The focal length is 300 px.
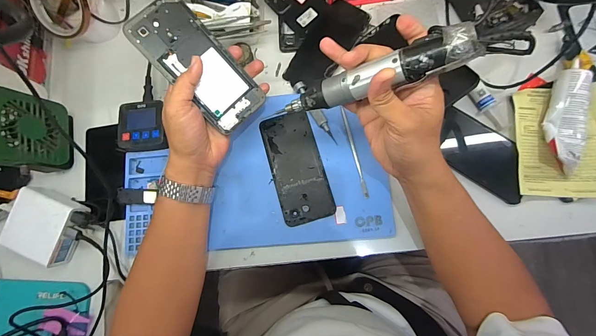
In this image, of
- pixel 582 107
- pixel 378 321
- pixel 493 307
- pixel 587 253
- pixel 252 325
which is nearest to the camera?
pixel 493 307

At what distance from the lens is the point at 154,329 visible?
0.36 m

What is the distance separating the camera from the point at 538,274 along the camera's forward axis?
1.11m

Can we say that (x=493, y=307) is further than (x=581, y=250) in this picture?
No

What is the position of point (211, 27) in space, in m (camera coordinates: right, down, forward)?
(-0.137, -0.222, 0.484)

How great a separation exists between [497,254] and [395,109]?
0.695ft

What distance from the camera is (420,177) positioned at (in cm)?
31.3

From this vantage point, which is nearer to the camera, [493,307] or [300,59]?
[493,307]

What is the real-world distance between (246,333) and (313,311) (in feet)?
0.43

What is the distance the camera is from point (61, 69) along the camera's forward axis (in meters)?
0.51

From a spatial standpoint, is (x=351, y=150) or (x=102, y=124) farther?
(x=102, y=124)

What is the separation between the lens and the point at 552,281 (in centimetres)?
109.6

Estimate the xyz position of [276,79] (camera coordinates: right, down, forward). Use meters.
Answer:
(-0.034, -0.137, 0.476)

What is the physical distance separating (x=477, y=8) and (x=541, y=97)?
162mm

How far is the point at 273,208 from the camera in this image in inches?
17.02

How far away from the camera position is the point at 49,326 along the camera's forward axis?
426 mm

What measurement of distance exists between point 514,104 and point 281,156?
1.105 feet

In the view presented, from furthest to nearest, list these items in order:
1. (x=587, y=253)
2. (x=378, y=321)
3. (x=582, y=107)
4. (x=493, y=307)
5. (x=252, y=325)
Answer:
(x=587, y=253), (x=252, y=325), (x=378, y=321), (x=582, y=107), (x=493, y=307)

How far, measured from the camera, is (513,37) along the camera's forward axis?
25.1cm

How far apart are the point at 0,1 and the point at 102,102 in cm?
16.3

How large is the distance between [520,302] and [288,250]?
28.6 cm

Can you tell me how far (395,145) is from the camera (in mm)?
290

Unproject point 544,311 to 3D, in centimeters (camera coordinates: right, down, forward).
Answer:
(28.8, 16.8, 35.5)
